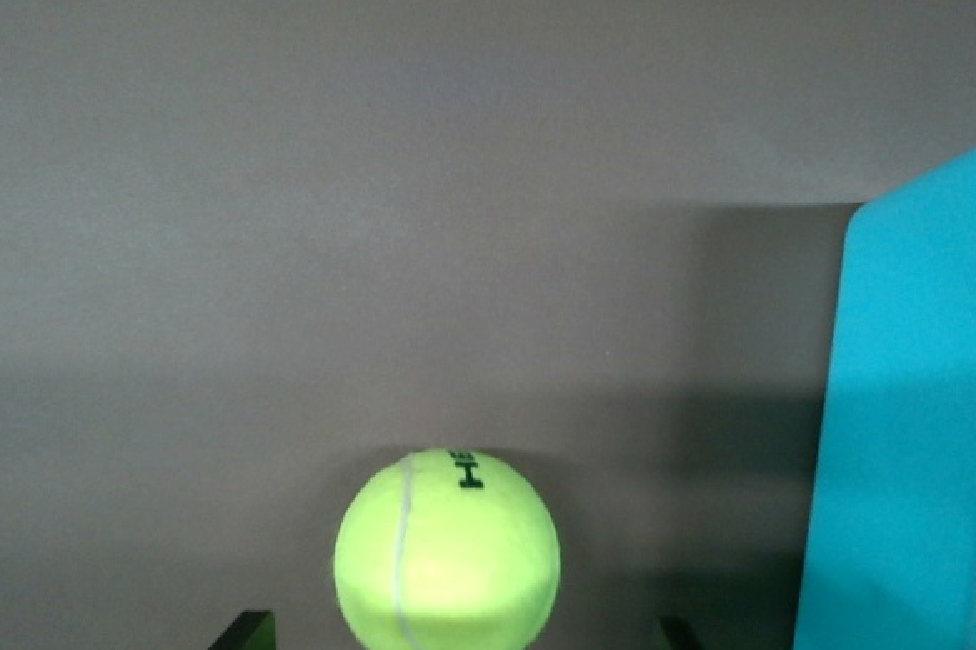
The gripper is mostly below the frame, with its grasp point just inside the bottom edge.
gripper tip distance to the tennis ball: 2 cm
